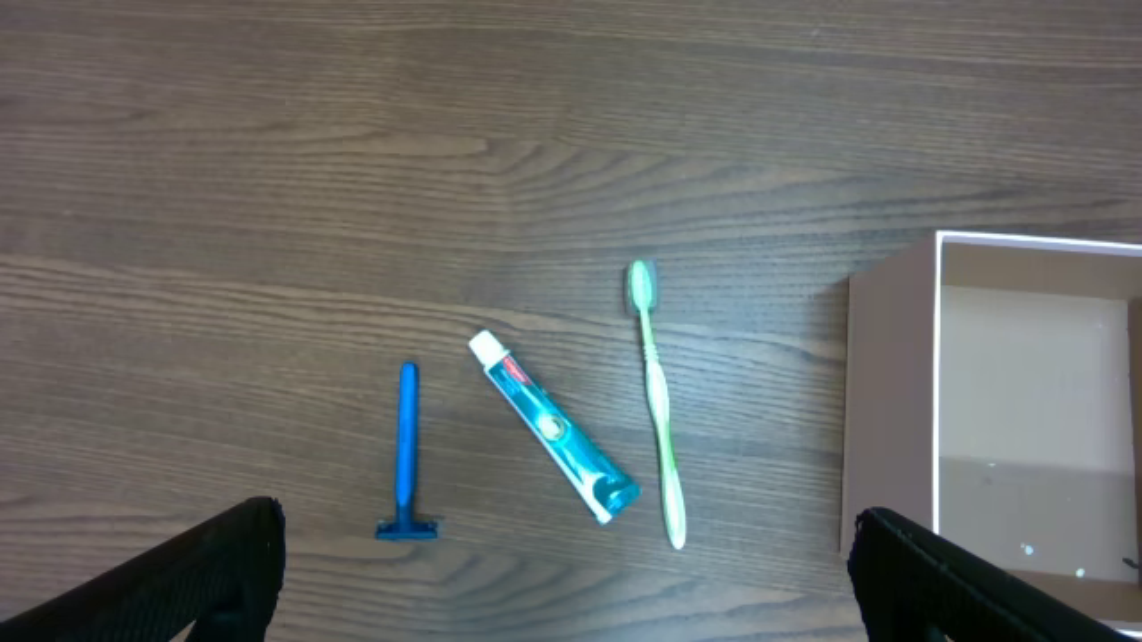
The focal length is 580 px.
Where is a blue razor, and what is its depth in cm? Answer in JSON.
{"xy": [407, 453], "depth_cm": 37.2}
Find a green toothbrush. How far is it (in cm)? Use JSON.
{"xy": [659, 402], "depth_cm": 37.7}
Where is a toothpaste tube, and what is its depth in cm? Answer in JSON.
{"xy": [555, 428], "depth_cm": 36.9}
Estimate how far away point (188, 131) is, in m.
0.428
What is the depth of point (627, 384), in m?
0.389
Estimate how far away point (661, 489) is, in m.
0.378
